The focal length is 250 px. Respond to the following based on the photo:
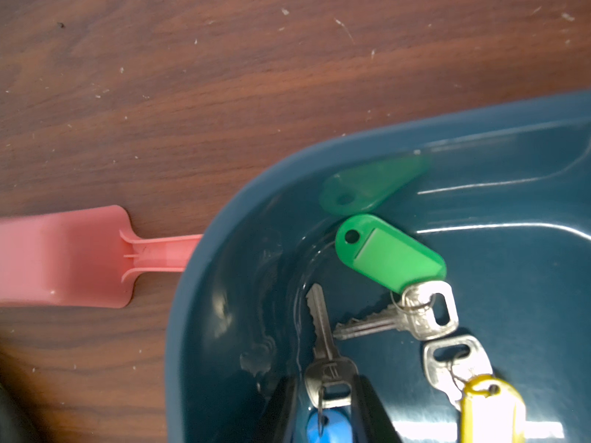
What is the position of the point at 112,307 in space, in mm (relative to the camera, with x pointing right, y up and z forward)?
(-98, -44, 141)

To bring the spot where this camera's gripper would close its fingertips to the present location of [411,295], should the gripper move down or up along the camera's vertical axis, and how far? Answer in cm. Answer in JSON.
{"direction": "up", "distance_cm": 2.8}

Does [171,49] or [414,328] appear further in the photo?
[171,49]

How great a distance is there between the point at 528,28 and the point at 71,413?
0.294m

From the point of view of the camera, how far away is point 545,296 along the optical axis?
0.089 meters

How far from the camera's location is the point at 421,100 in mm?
109

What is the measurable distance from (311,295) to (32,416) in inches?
7.56

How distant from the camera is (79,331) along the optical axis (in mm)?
152

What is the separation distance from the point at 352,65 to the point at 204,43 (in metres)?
0.079

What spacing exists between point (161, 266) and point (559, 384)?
0.187 metres

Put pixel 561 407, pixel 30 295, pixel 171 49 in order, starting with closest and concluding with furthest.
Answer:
pixel 561 407 → pixel 30 295 → pixel 171 49

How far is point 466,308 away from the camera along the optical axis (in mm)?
96

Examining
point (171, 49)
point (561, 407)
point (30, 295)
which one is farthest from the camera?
point (171, 49)

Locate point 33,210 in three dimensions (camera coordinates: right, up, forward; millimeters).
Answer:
(-157, 5, 167)

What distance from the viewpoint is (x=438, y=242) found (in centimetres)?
9.9

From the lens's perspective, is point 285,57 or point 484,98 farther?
point 285,57

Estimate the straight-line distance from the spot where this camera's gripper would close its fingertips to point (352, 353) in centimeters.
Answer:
2.3

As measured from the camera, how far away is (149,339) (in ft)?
0.458

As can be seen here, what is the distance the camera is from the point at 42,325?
0.160m

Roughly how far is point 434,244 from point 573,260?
53 millimetres

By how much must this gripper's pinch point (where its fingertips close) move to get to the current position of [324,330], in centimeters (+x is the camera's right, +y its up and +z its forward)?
(0.4, 1.1, 1.5)

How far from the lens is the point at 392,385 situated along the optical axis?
10.2 centimetres

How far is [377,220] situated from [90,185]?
0.163m

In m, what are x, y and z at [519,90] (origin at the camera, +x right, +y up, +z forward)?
(0.093, 0.051, 0.098)

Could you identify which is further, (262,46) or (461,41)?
(262,46)

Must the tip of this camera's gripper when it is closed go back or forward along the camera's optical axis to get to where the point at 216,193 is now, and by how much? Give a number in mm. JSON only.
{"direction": "forward", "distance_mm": 43}

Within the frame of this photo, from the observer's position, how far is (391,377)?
102 millimetres
